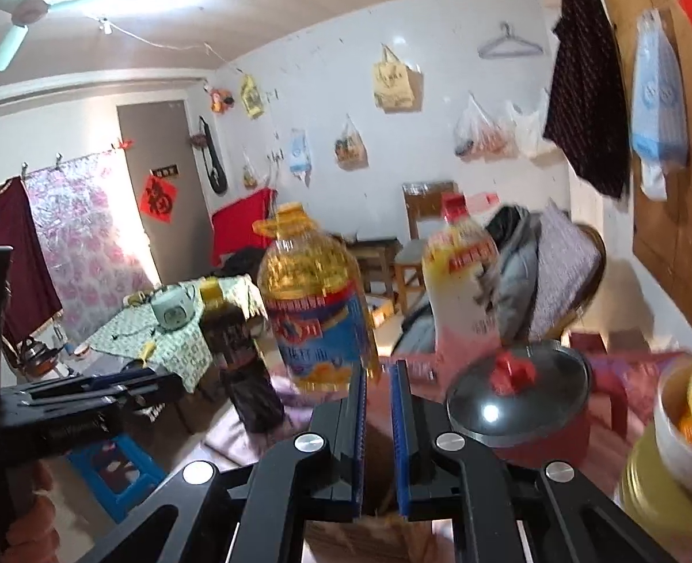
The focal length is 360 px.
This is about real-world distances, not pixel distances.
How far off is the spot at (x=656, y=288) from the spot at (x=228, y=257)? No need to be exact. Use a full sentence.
From the spot at (x=228, y=257) to the spot at (x=656, y=288) it is 2.8 metres.
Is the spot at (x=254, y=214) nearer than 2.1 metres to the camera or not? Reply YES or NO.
NO
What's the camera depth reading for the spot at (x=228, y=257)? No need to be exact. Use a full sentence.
The z-distance from the camera to the spot at (x=228, y=257) is 2.8 metres.
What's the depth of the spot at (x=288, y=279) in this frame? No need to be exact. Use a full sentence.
The spot at (x=288, y=279) has a depth from the camera of 0.5 metres.
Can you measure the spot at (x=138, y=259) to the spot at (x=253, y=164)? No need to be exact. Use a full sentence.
distance from the spot at (x=138, y=259) to the spot at (x=253, y=164) is roughly 1.2 metres
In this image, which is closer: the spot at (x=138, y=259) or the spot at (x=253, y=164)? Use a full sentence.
Between the spot at (x=138, y=259) and the spot at (x=253, y=164), the one that comes first in depth is the spot at (x=138, y=259).
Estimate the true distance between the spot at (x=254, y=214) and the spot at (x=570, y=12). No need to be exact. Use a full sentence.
Measured in 3D, the distance from the spot at (x=254, y=214) to the spot at (x=570, y=12) is 2.6 metres.
